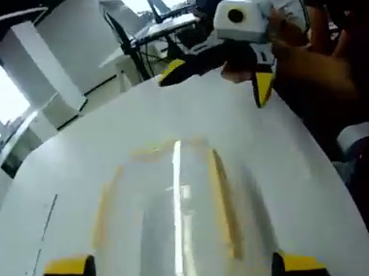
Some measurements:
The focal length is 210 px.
what's the real distance the smooth white counter at (59, 222) to the spot at pixel (325, 209)
(a) 30 cm
(b) 50 cm
(c) 18 cm
(b) 50 cm
Which of these is closer to the viewer: the spot at pixel (280, 145) or the spot at pixel (27, 169)?
(a) the spot at pixel (27, 169)
(b) the spot at pixel (280, 145)
(b) the spot at pixel (280, 145)
Along the viewing direction, how far away is the smooth white counter at (59, 222)?
(a) 18 cm
(b) 37 cm
(c) 13 cm
(d) 26 cm
(b) 37 cm
The spot at pixel (111, 84) vs the spot at pixel (22, 256), which is nearer the lens?
(a) the spot at pixel (111, 84)
(b) the spot at pixel (22, 256)
(b) the spot at pixel (22, 256)
Am I right that the spot at pixel (290, 233) is closer to the camera than the spot at pixel (235, 92), or not?
(a) No
(b) Yes
(b) Yes
